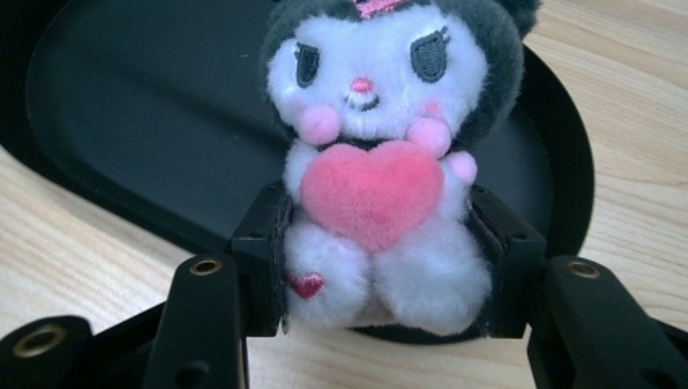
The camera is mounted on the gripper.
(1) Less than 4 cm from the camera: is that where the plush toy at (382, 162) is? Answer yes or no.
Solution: no
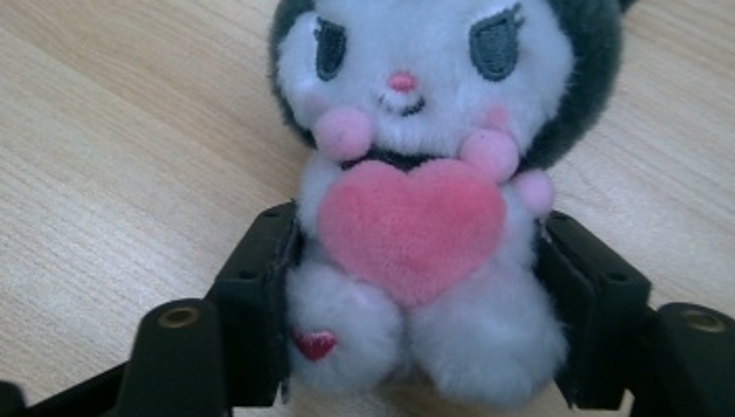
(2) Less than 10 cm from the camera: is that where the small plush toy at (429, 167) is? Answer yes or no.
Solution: yes
